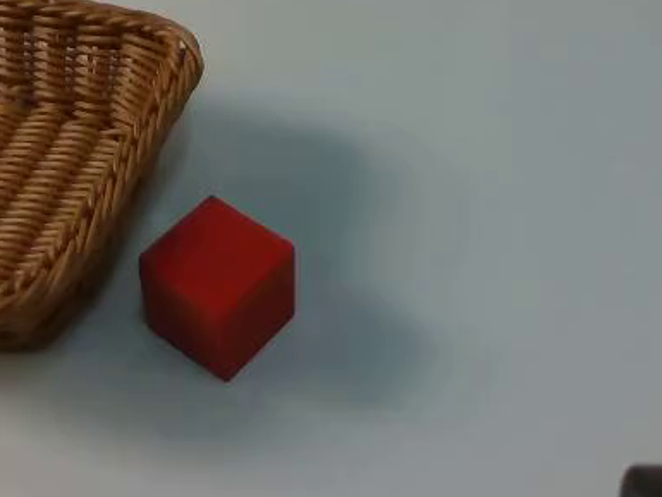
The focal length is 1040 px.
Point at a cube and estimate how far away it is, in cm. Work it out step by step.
Pixel: (219, 286)
Edges: (156, 240), (280, 329)
Span in pixels = sqrt((280 - 156)^2 + (329 - 240)^2) = 153 px
True span ≈ 6.9 cm
Distance = focal length * true span / span in pixels = 1040 * 6.9 / 153 = 46.9 cm
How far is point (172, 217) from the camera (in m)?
0.523
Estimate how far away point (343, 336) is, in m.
0.472
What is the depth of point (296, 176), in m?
0.541
